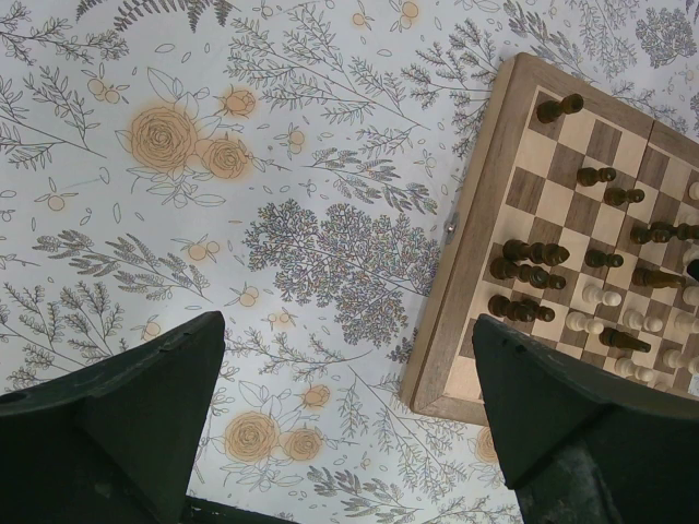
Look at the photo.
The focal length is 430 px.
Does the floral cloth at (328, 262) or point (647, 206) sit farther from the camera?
Point (647, 206).
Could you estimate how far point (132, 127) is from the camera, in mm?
273 mm.
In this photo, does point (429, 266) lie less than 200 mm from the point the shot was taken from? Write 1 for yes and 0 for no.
0
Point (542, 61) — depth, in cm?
32.6 cm.
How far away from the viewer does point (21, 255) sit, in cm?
26.3 cm.
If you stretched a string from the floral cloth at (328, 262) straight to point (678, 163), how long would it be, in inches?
12.8 in.
